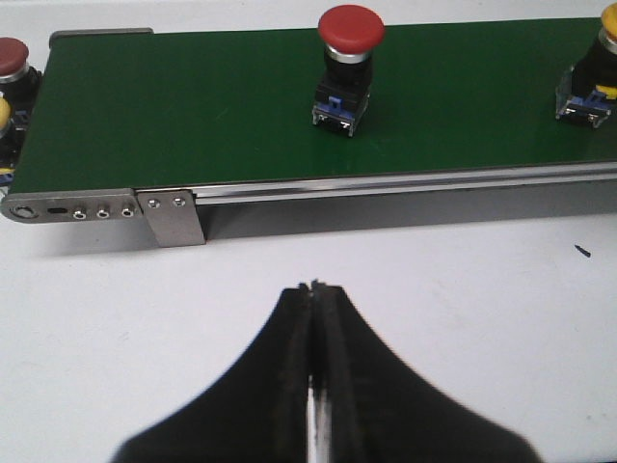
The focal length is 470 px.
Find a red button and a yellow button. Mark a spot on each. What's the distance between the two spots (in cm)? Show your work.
Red button: at (352, 29), depth ≈ 26.9 cm
Yellow button: at (609, 14), depth ≈ 28.2 cm
Gap in the image plane ≈ 15.5 cm
Depth gap = 28.2 − 26.9 = 1.3 cm
Distance = √(gap in the image plane² + depth gap²) = √(15.5² + 1.3²) = 15.6 cm
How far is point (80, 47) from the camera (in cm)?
36.1
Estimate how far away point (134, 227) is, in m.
0.358
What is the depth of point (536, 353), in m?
0.319
